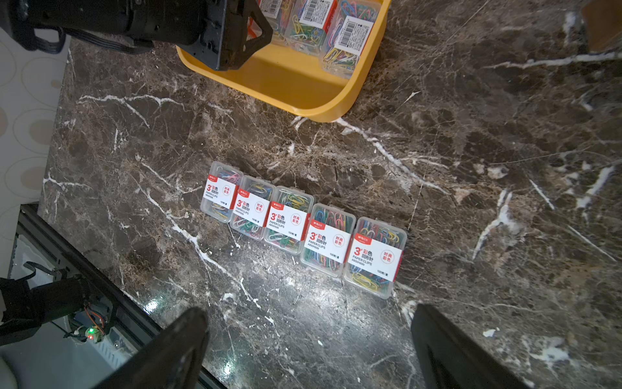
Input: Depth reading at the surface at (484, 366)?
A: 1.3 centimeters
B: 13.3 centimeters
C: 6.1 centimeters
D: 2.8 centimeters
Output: C
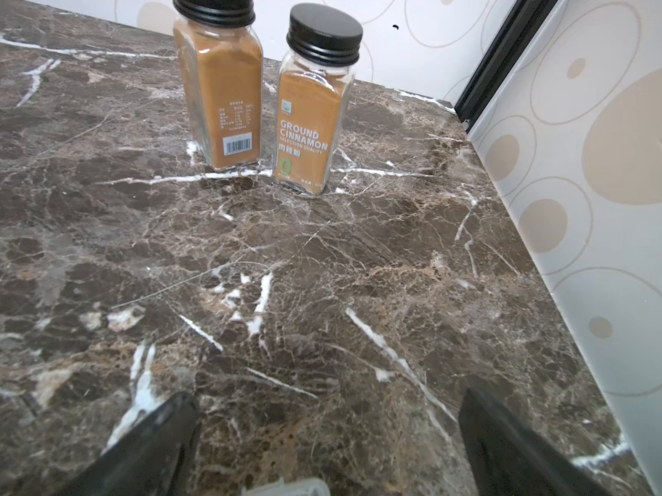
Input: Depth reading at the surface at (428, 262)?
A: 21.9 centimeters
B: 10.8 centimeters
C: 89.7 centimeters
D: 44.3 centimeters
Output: A
